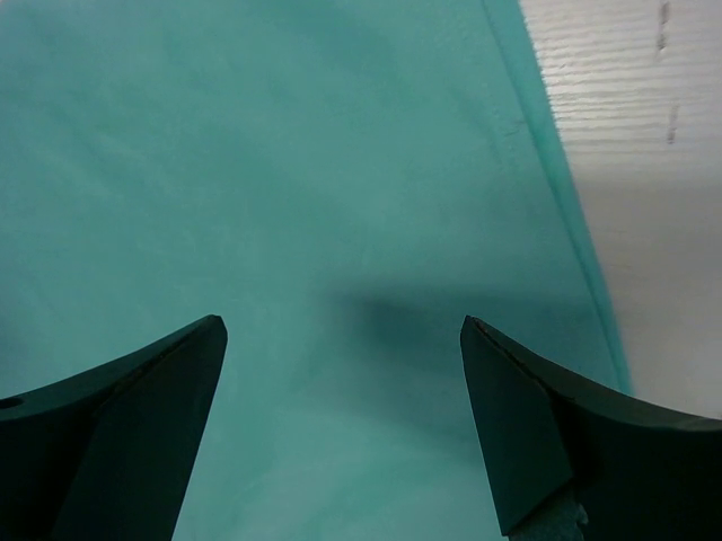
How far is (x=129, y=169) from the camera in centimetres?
25.1

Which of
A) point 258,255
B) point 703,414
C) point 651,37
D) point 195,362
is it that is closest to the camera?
point 195,362

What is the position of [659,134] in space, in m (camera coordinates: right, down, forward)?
(0.107, -0.051, 0.157)

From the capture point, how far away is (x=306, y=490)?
10.31 inches

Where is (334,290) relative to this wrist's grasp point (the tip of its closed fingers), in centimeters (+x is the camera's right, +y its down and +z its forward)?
(-0.7, -1.0, 7.2)

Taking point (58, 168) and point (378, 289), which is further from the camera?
point (58, 168)

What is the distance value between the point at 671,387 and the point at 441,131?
0.140 m

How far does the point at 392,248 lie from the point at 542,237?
6.5 cm

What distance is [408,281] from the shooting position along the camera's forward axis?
0.674 ft

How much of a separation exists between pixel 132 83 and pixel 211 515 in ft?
0.907

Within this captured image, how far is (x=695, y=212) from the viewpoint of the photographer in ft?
0.521

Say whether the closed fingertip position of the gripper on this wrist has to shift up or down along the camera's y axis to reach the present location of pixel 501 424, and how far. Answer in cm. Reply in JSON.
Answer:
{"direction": "down", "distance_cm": 2.0}

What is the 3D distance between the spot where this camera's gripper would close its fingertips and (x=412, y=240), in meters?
0.068

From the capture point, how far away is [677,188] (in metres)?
0.159

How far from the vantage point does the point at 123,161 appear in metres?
0.251

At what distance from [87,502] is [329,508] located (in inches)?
8.25

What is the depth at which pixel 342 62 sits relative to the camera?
0.192 metres

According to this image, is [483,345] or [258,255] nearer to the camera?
[483,345]

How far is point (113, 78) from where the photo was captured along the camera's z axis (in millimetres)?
240

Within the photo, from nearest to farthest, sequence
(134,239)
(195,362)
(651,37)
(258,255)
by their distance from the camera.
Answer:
(195,362)
(651,37)
(258,255)
(134,239)

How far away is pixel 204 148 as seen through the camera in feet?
0.750

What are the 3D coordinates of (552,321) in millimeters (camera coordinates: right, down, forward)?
(81, 19, 187)

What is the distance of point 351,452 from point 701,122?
0.215 m

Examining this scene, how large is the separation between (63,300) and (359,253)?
0.224 meters

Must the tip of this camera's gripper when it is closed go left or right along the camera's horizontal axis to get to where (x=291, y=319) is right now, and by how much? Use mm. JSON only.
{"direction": "left", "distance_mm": 31}

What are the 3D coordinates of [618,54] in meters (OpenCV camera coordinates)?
(0.092, -0.080, 0.156)
